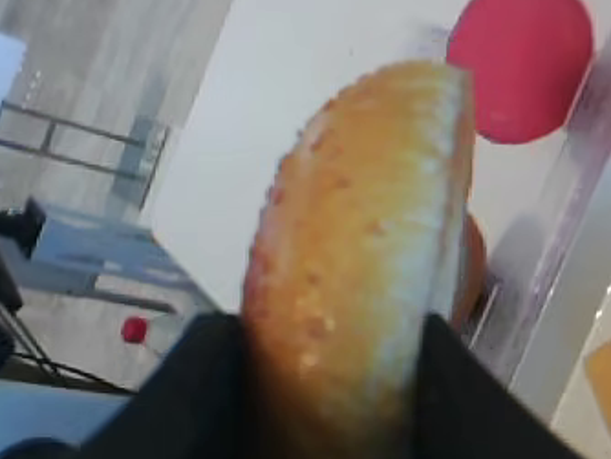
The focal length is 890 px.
Let me know the depth of pixel x=293, y=383. I need it in cm.

10.9

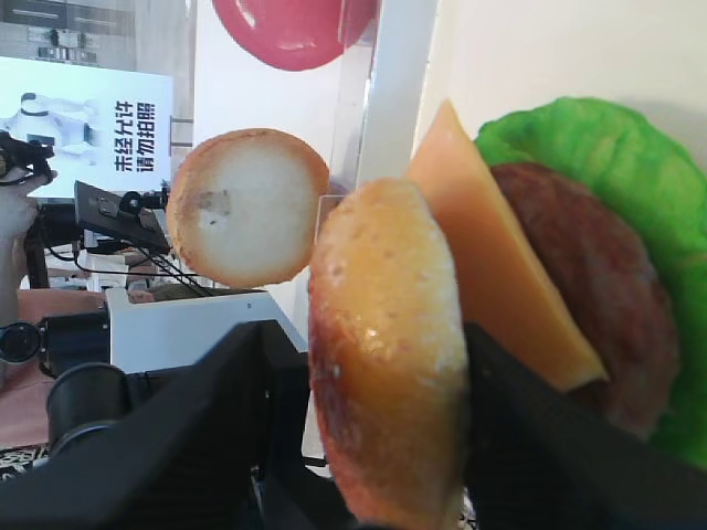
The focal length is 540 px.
Let me know the depth of pixel x=376, y=110. I need it in cm.

25.1

